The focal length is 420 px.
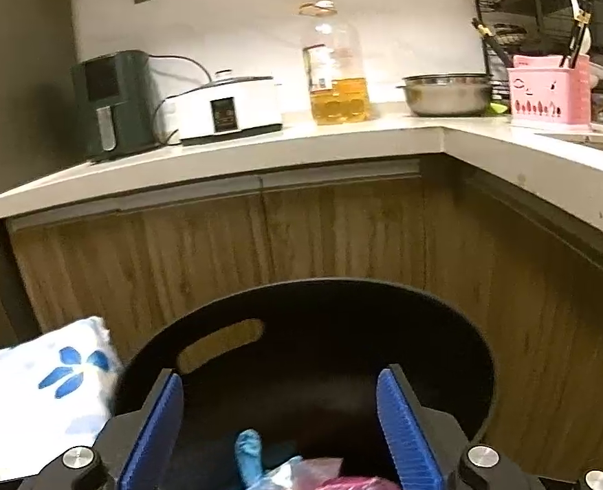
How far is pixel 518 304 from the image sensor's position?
0.500 m

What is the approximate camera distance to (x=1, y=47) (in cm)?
77.7

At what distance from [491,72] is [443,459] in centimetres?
135.3

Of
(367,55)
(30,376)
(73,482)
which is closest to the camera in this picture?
(73,482)

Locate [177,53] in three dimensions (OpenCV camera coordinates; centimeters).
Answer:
(-37.7, -60.5, 117.2)

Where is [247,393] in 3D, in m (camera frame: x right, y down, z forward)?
(-0.045, 0.127, 0.341)

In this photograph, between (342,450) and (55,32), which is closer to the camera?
(342,450)

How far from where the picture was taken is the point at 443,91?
0.976m

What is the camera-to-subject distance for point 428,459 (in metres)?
0.076

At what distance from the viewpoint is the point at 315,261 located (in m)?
0.799

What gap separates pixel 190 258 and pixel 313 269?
24.0 centimetres

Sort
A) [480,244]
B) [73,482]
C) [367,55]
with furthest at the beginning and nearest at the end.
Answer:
[367,55]
[480,244]
[73,482]

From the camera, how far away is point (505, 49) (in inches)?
41.15

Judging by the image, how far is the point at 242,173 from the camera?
0.747 meters

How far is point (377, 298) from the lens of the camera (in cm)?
31.5

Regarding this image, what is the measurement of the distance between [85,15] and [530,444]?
63.47 inches

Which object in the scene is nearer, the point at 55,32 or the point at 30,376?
the point at 30,376

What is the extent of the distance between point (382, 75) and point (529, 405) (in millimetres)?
1028

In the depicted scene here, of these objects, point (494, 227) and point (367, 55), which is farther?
point (367, 55)

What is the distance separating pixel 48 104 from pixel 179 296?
73.5 cm

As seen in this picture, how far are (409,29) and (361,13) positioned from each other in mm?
154

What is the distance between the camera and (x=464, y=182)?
68.5cm

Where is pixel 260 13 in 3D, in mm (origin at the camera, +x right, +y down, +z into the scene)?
(-114, -710, 1136)
